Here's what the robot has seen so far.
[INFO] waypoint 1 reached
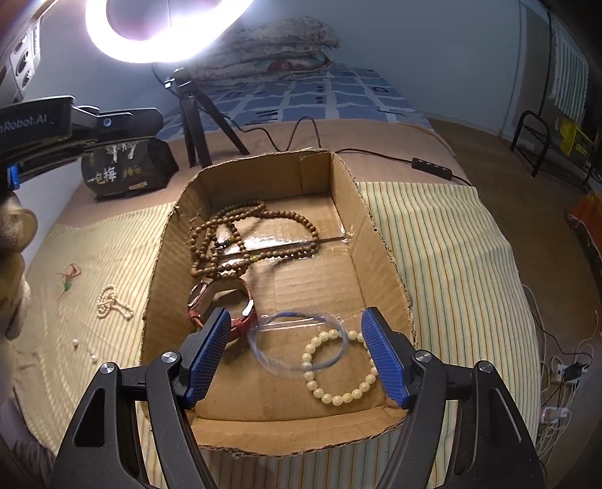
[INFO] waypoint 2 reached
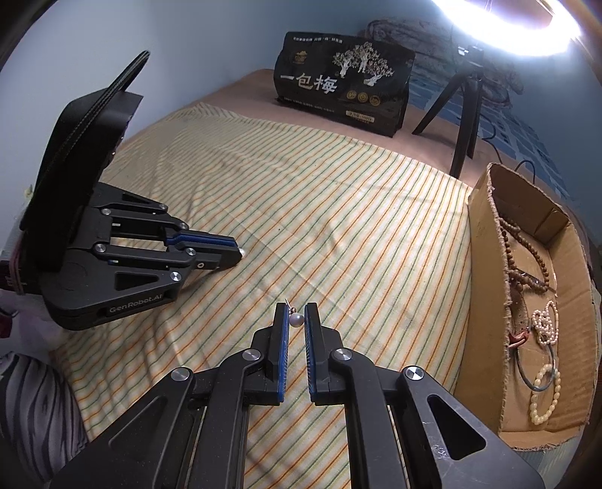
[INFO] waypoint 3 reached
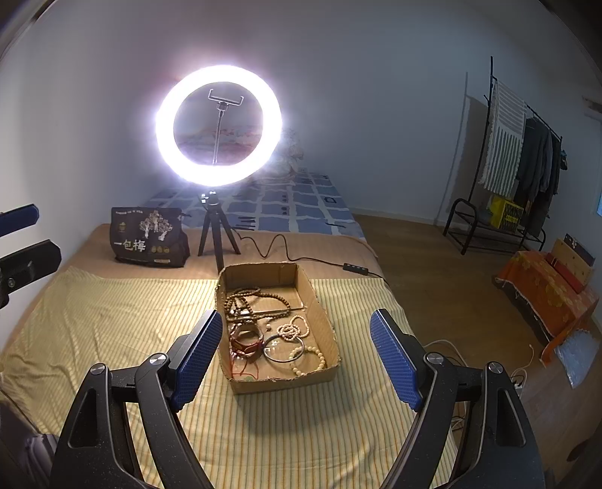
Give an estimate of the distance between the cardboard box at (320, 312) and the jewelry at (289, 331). Approximately 7.2 centimeters
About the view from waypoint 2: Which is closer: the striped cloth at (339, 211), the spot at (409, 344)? The spot at (409, 344)
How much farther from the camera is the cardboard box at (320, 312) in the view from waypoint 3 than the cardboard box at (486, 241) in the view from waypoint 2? 25.2 centimeters
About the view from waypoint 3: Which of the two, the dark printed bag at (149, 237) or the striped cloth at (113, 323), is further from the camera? The dark printed bag
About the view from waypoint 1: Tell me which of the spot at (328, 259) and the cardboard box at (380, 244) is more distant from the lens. The spot at (328, 259)
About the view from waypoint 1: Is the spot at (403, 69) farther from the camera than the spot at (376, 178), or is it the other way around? The spot at (403, 69)
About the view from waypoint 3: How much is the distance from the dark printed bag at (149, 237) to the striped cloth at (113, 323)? Approximately 24.5 centimeters
